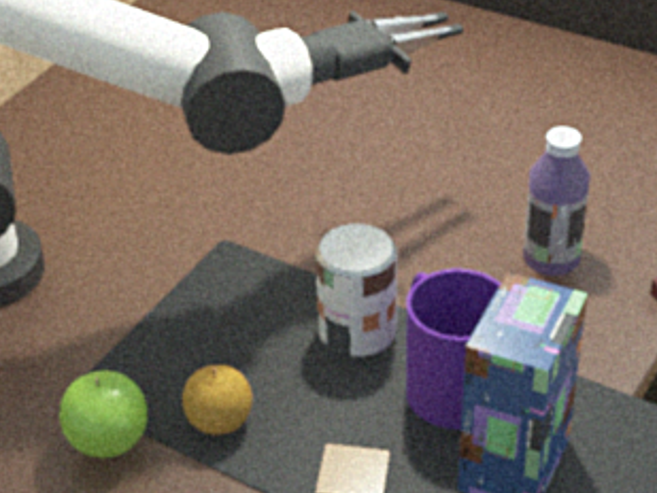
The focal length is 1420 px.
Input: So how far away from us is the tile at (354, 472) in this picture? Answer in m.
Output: ~1.25 m
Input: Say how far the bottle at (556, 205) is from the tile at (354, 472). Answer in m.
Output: ~0.34 m
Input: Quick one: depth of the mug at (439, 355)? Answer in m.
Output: ~1.23 m
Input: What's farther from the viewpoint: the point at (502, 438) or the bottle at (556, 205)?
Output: the bottle at (556, 205)
